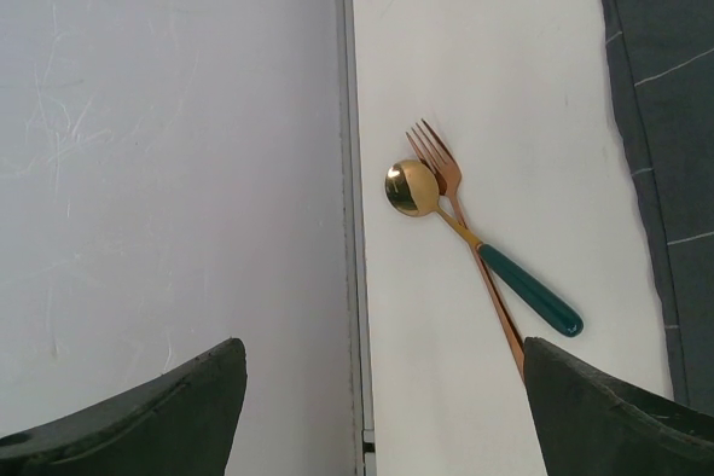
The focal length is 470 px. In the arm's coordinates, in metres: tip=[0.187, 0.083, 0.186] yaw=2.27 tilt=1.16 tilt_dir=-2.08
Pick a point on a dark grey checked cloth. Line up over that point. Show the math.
Dark grey checked cloth: pixel (691, 61)
Where the gripper would land: (571, 353)
Error right in the picture ≈ 0.077 m
Error up in the picture ≈ 0.156 m
Picture right, in the arm's axes = (cos(yaw), sin(yaw)) = (cos(2.27), sin(2.27)) = (-0.644, 0.765)
Picture up, in the arm's axes = (-sin(yaw), cos(yaw)) = (-0.765, -0.644)
Move = error right × picture right + error up × picture up = 0.077 × (-0.644, 0.765) + 0.156 × (-0.765, -0.644) = (-0.169, -0.042) m
Goal = tip + move = (0.187, 0.083) + (-0.169, -0.042) = (0.018, 0.041) m
Length of the move = √((-0.169)² + (-0.042)²) = 0.174 m
Lined up already (within 0.02 m)? 0.174 ≥ 0.02, so no
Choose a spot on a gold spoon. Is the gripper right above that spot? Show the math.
Gold spoon: pixel (412, 184)
Where the gripper would land: (571, 353)
Error right in the picture ≈ -0.100 m
Error up in the picture ≈ 0.126 m
Picture right, in the arm's axes = (cos(yaw), sin(yaw)) = (cos(2.27), sin(2.27)) = (-0.644, 0.765)
Picture up, in the arm's axes = (-sin(yaw), cos(yaw)) = (-0.765, -0.644)
Move = error right × picture right + error up × picture up = -0.100 × (-0.644, 0.765) + 0.126 × (-0.765, -0.644) = (-0.032, -0.158) m
Goal = tip + move = (0.187, 0.083) + (-0.032, -0.158) = (0.155, -0.075) m
Length of the move = √((-0.032)² + (-0.158)²) = 0.161 m
Lined up (within 0.02 m)? 0.161 ≥ 0.02, so no
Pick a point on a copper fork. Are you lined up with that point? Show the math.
Copper fork: pixel (430, 150)
Where the gripper would land: (571, 353)
Error right in the picture ≈ -0.096 m
Error up in the picture ≈ 0.158 m
Picture right, in the arm's axes = (cos(yaw), sin(yaw)) = (cos(2.27), sin(2.27)) = (-0.644, 0.765)
Picture up, in the arm's axes = (-sin(yaw), cos(yaw)) = (-0.765, -0.644)
Move = error right × picture right + error up × picture up = -0.096 × (-0.644, 0.765) + 0.158 × (-0.765, -0.644) = (-0.059, -0.175) m
Goal = tip + move = (0.187, 0.083) + (-0.059, -0.175) = (0.128, -0.092) m
Length of the move = √((-0.059)² + (-0.175)²) = 0.185 m
Lined up (within 0.02 m)? 0.185 ≥ 0.02, so no
